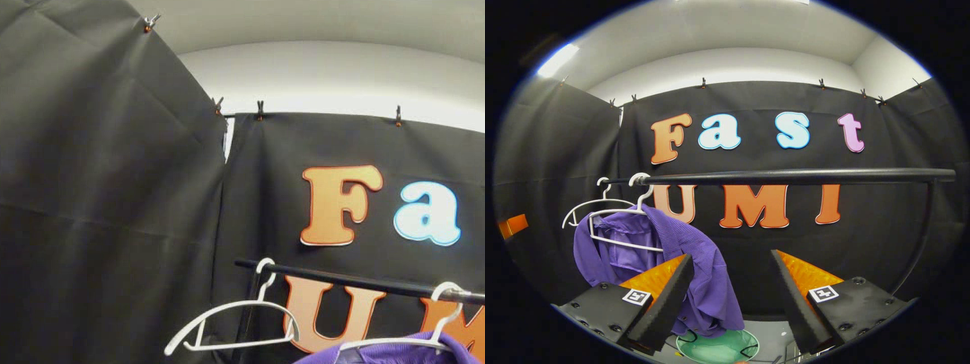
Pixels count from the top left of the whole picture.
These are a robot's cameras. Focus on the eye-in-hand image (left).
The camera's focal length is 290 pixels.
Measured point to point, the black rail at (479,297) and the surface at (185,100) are 104.8 centimetres apart.
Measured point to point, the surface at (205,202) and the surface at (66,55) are 77.3 centimetres apart.
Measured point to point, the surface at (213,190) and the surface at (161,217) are 37.5 centimetres apart.
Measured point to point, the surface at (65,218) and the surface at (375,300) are 85.7 centimetres apart.
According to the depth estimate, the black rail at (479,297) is 25.9 centimetres from the camera.
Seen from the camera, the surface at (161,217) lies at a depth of 81.1 centimetres.
